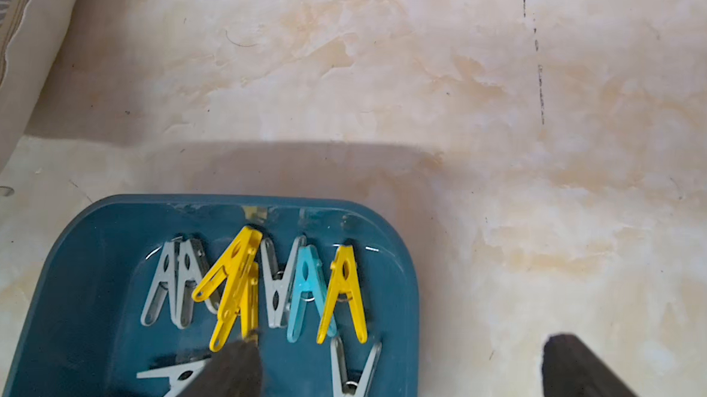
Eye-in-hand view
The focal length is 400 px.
In which lateral direction, left or right, does the yellow clothespin located at (342,280) sit relative to the gripper? Return JSON.
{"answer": "left"}

Checking alignment with the teal clothespin located at (306,283): does the arm go left or right? Return JSON.
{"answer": "left"}

how far do I still have to push forward to be even with the teal clothespin located at (306,283)
Use cm. Return JSON.
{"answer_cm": 13.7}

